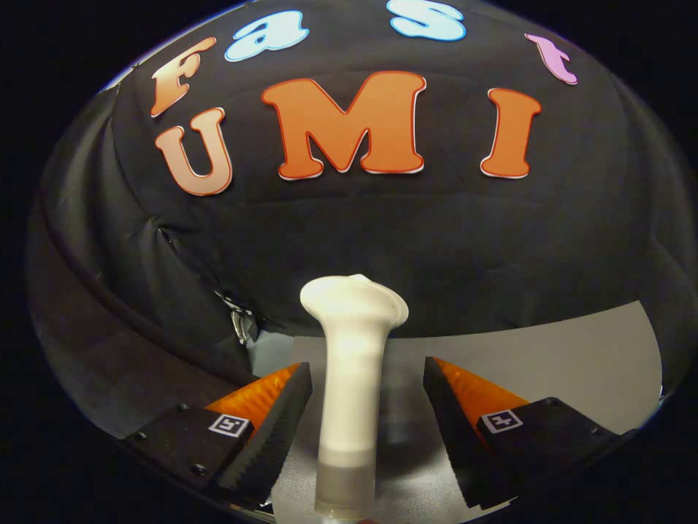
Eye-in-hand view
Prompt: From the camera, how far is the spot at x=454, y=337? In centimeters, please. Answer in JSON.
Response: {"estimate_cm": 21.0}

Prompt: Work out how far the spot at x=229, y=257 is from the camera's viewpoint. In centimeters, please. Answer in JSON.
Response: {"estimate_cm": 92.8}

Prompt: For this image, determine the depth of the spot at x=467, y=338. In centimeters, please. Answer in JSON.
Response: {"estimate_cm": 20.5}

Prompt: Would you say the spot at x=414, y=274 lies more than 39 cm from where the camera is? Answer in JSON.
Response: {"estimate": true}

